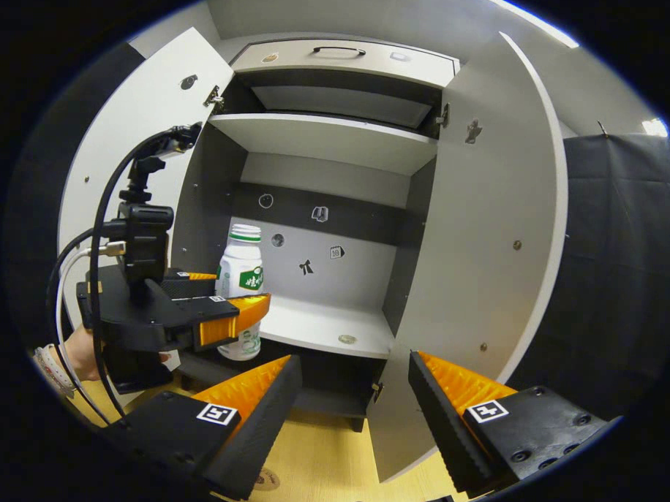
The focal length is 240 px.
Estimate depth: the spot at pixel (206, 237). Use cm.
50.9
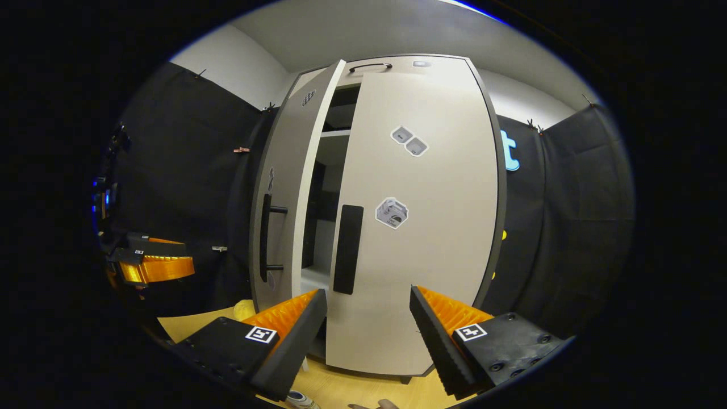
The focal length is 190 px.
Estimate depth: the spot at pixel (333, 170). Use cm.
63.5
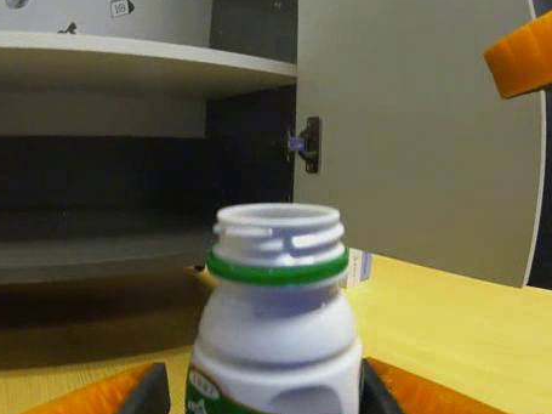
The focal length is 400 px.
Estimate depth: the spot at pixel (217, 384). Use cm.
9.9
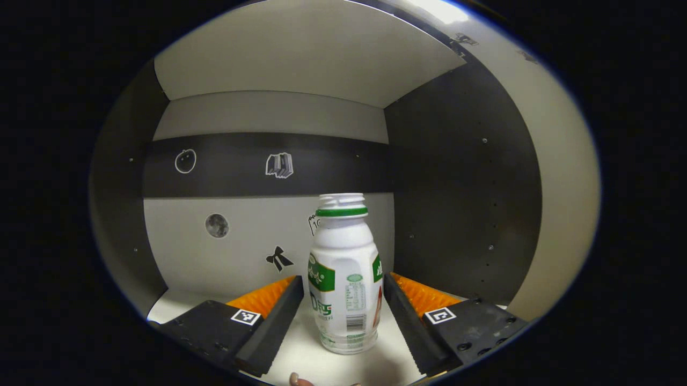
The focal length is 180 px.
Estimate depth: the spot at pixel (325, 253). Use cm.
11.1
